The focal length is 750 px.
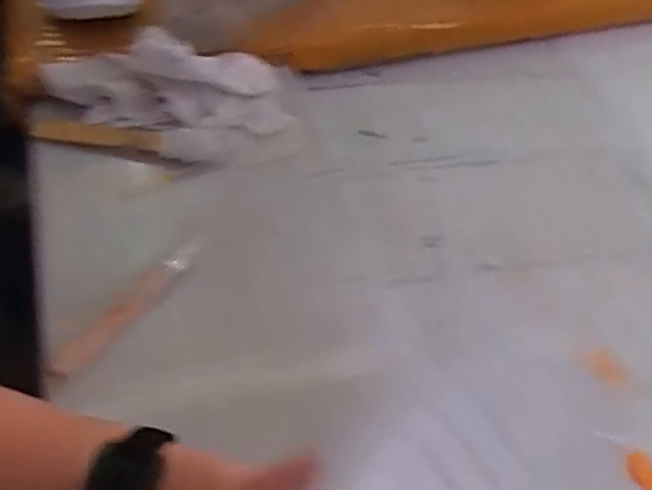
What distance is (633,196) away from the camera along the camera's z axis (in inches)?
29.56

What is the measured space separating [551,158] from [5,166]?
2.766 feet

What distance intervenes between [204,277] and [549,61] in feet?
1.59

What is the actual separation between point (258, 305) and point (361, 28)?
0.39 meters

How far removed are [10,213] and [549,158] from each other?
0.88m

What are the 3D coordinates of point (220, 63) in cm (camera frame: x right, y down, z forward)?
(-9.9, -17.2, 70.9)

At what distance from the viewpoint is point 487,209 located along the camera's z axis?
0.75m

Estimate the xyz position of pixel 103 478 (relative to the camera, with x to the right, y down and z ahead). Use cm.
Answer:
(-11.4, 12.0, 38.6)

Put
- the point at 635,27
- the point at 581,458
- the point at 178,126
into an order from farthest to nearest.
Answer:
the point at 635,27, the point at 178,126, the point at 581,458

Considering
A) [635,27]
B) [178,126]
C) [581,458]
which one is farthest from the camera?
[635,27]

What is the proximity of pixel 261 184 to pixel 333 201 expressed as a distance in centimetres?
7.8

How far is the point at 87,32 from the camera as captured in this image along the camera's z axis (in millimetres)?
751

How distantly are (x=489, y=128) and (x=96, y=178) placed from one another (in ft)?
1.26

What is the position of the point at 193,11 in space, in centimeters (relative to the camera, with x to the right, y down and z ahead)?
(-13.3, -23.5, 75.4)

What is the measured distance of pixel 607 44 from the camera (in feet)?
2.77

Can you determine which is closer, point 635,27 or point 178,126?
point 178,126

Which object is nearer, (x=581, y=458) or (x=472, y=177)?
(x=581, y=458)

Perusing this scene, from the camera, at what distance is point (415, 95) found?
78.5 cm

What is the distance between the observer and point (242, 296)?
0.56 metres

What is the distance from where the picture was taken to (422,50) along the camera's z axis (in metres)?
0.84

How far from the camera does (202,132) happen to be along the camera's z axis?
26.69 inches

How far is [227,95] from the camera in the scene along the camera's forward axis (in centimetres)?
70.0
